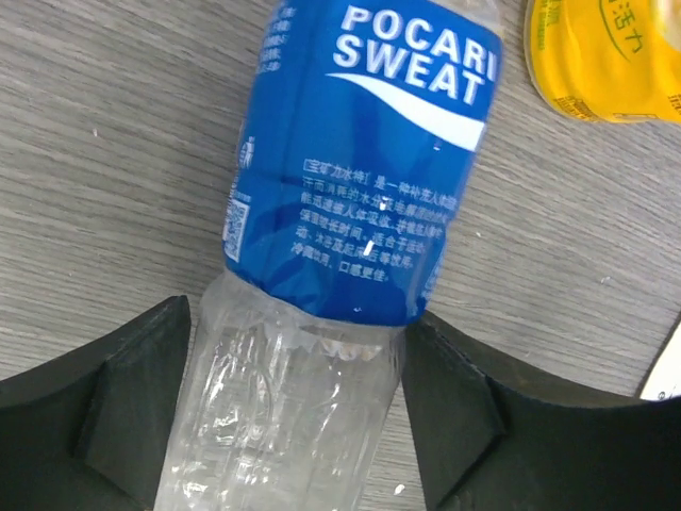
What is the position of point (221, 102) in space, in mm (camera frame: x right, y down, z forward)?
(-37, -48, 140)

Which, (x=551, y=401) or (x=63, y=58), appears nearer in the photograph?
(x=551, y=401)

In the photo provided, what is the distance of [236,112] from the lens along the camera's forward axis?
0.143 m

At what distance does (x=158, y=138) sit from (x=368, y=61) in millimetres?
79

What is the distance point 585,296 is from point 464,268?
66 mm

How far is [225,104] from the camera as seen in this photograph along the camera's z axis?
14.1cm

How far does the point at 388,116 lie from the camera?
0.090m

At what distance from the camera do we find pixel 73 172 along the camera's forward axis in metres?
0.131

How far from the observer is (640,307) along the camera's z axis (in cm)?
22.8

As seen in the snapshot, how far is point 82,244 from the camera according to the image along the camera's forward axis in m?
0.138

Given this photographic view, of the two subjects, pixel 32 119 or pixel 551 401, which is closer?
pixel 551 401

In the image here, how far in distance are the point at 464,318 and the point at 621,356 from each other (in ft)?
0.312

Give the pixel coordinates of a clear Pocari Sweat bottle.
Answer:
(358, 160)

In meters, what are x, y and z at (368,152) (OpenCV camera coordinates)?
(0.005, -0.020, 0.092)

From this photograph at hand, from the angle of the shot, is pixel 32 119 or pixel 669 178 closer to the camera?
pixel 32 119

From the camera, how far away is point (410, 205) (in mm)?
97

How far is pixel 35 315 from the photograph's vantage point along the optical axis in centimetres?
13.8

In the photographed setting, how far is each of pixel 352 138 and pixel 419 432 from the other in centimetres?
8.1
